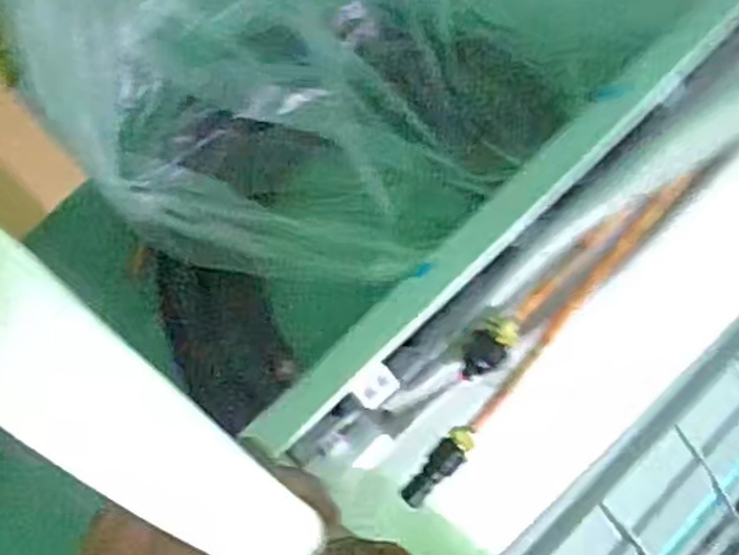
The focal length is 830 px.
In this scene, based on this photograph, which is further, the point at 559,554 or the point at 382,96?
the point at 382,96

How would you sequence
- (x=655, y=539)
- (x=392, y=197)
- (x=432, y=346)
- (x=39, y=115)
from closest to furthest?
(x=432, y=346), (x=655, y=539), (x=39, y=115), (x=392, y=197)

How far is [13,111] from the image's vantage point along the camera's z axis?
1.496ft

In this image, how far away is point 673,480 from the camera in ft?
1.63

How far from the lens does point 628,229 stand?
47.3 centimetres

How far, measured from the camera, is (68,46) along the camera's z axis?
620 millimetres

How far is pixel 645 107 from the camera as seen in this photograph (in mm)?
480

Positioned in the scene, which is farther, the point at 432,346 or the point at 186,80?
the point at 186,80

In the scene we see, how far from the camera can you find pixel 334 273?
25.90 inches

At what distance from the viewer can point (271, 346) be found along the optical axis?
67.1cm

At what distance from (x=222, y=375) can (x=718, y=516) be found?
0.37m

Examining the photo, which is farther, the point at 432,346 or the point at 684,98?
the point at 684,98

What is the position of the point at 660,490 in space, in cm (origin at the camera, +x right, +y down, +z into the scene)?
(16.9, 12.4, 49.3)

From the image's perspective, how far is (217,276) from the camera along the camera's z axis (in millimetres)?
662

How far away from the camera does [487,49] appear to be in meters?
0.72

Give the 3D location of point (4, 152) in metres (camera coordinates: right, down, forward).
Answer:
(-0.204, -0.069, 0.450)

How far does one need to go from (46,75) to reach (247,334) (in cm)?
25.2

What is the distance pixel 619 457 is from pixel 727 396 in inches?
3.23

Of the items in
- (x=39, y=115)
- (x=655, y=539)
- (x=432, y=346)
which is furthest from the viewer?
(x=39, y=115)

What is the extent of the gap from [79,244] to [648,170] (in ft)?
1.33

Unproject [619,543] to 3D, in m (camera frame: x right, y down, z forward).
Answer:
(0.141, 0.151, 0.479)

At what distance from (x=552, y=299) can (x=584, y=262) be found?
0.03 metres

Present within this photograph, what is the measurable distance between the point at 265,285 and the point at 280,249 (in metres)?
0.03
